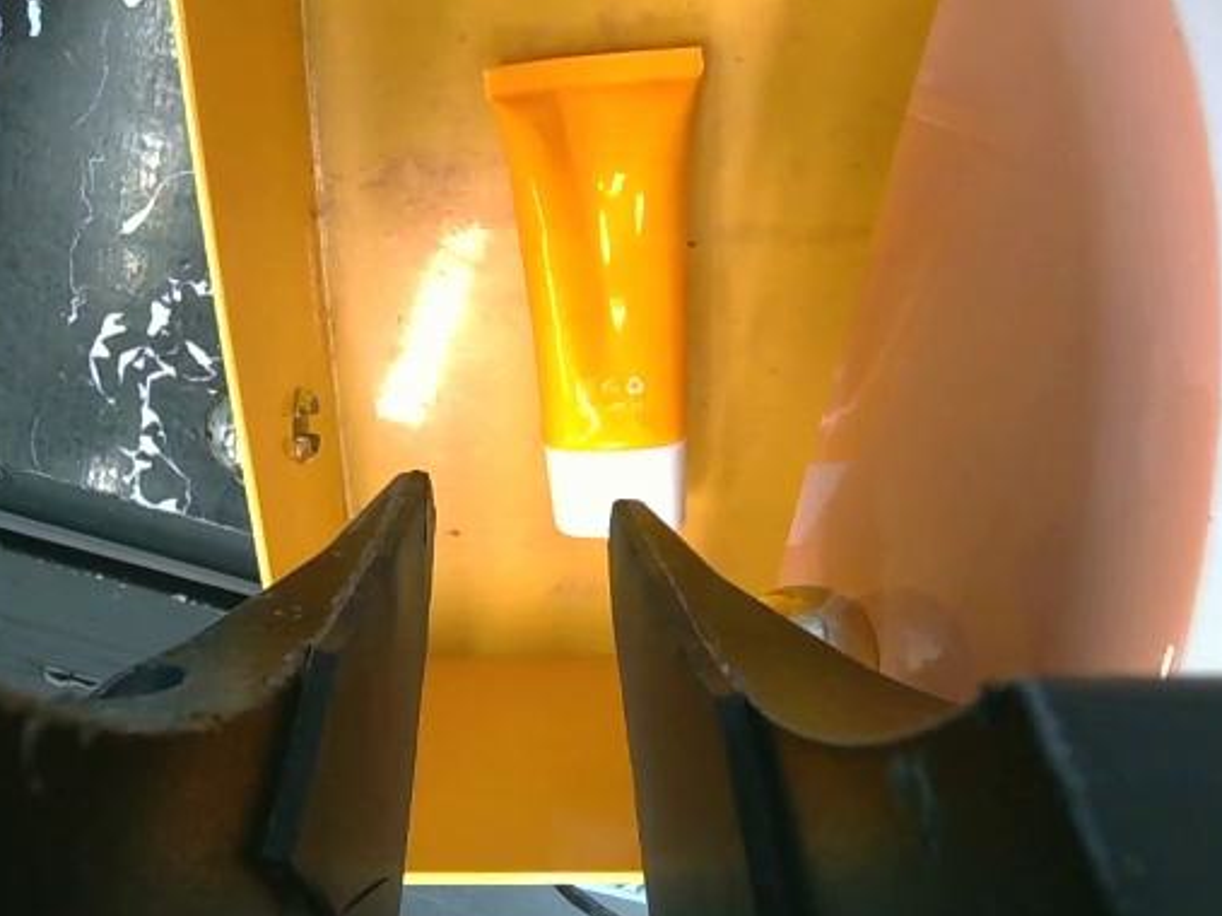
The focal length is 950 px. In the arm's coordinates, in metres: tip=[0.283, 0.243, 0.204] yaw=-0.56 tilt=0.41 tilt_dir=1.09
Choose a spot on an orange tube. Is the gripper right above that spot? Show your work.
Orange tube: pixel (606, 239)
Spot straight below the gripper: (526, 320)
Gap right in the picture ~ 0.018 m
Gap up in the picture ~ 0.021 m
Picture right, in the arm's axes = (cos(yaw), sin(yaw)) = (cos(-0.56), sin(-0.56)) = (0.847, -0.531)
Picture up, in the arm's axes = (-sin(yaw), cos(yaw)) = (0.531, 0.847)
Move = gap right * picture right + gap up * picture up = 0.018 * (0.847, -0.531) + 0.021 * (0.531, 0.847) = (0.026, 0.008) m
New position = tip + move = (0.283, 0.243) + (0.026, 0.008) = (0.309, 0.251) m
Distance to move = sqrt(0.026**2 + 0.008**2) = 0.027 m
Lined up (within 0.02 m)? 0.027 >= 0.02, so no
